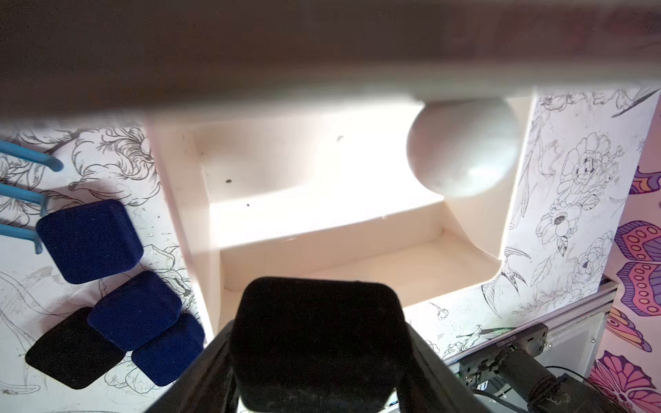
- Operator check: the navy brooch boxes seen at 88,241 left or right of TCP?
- Left.
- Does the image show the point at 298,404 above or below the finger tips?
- Below.
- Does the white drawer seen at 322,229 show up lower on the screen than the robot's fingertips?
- No.
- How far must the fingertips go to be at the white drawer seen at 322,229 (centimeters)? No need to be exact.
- About 10 centimeters.
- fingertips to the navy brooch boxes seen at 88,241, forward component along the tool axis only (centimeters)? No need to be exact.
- About 9 centimeters.
